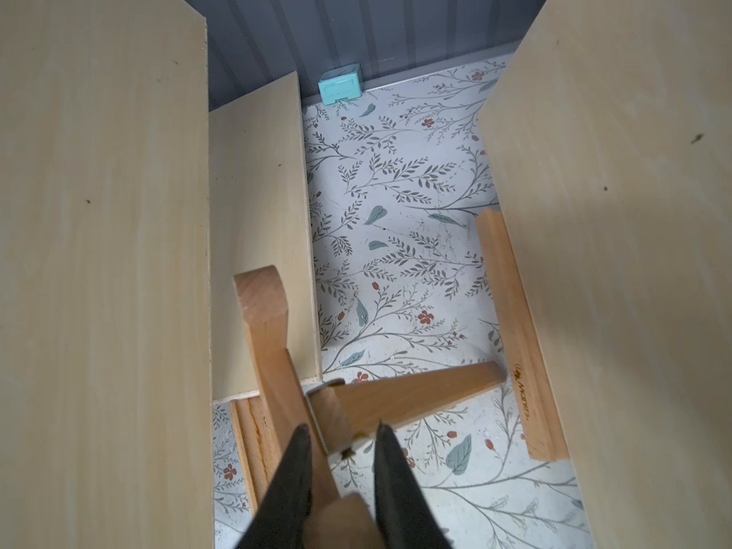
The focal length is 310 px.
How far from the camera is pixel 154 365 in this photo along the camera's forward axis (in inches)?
6.78

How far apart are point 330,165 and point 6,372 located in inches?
14.30

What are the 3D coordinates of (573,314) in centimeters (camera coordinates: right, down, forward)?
(13.9, 2.5, 21.7)

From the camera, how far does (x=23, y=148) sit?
15.1cm

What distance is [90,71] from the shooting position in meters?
0.178

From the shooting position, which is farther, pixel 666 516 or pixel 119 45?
pixel 119 45

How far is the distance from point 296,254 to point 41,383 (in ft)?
0.701

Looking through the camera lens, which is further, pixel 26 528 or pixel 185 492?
pixel 185 492

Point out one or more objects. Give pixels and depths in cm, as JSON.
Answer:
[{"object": "easel ledge", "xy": [516, 332], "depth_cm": 24.9}]

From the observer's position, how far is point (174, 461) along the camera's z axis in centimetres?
17.3

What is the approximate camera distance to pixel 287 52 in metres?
0.435

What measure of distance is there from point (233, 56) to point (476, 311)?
46.5 centimetres

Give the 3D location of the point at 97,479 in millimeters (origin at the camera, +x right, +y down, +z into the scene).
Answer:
(-128, 91, 140)

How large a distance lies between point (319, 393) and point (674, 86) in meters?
0.219

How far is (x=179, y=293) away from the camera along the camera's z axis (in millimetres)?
189

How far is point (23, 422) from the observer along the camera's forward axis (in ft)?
0.392

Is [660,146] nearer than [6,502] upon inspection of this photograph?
No

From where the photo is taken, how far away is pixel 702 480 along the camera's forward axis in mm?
152
